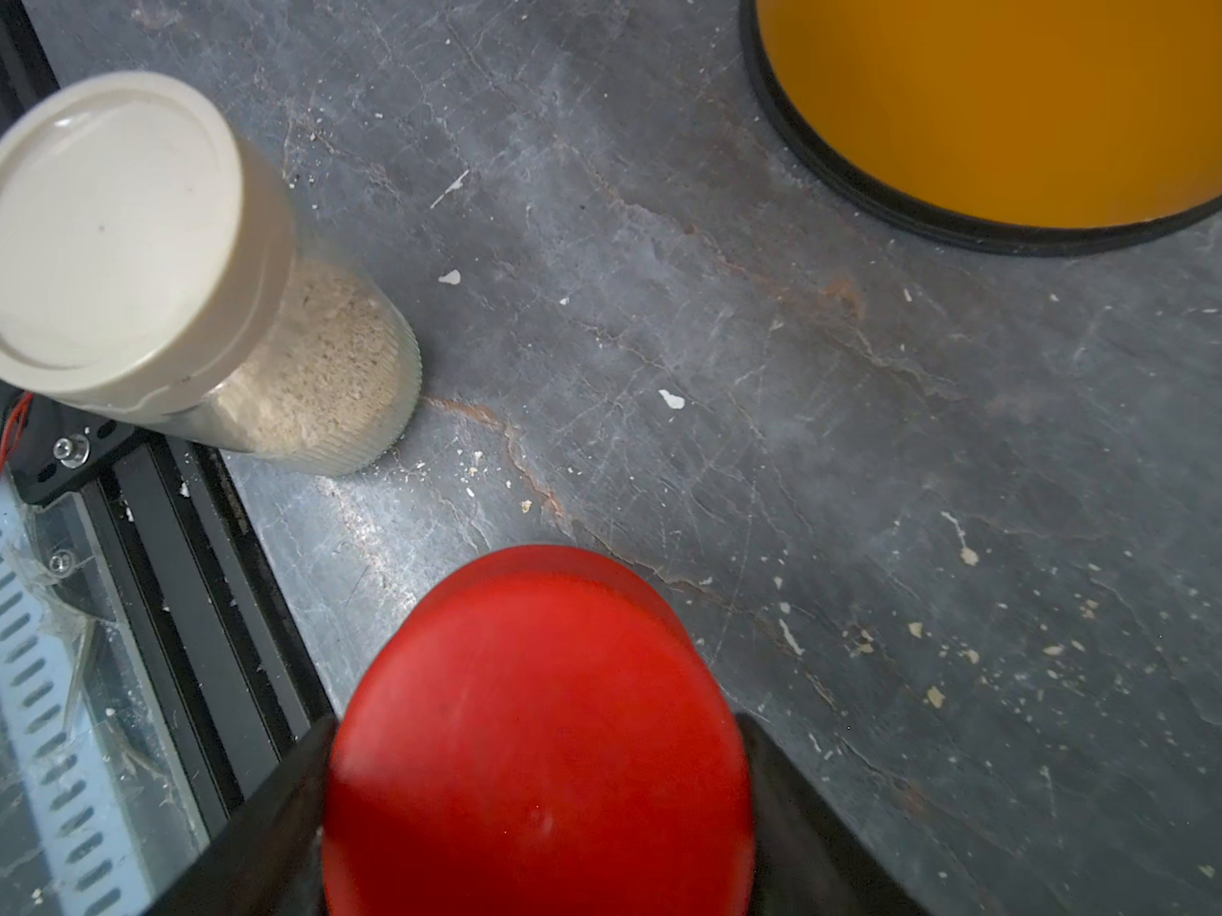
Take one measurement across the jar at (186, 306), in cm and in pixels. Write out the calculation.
True span ~ 7.1 cm
Endpoints: (148, 426), (240, 138)
Apparent span = sqrt((240 - 148)**2 + (426 - 138)**2) = 302 px
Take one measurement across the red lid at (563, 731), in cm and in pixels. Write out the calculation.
True span ~ 6.1 cm
Endpoints: (339, 731), (738, 731)
Apparent span = 738 - 339 = 399 px
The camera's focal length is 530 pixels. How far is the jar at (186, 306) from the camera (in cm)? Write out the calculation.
Distance from the camera = focal length * true span / apparent span = 530 * 7.1 / 302 = 12.5 cm
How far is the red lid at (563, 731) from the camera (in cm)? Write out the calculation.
Distance from the camera = focal length * true span / apparent span = 530 * 6.1 / 399 = 8.1 cm
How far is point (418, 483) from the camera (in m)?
0.24
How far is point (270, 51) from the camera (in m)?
0.29
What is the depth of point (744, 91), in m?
0.25
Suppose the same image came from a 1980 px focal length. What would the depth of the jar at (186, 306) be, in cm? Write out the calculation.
Distance from the camera = focal length * true span / apparent span = 1980 * 7.1 / 302 = 46.5 cm
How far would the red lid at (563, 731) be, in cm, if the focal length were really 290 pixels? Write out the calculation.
Distance from the camera = focal length * true span / apparent span = 290 * 6.1 / 399 = 4.4 cm
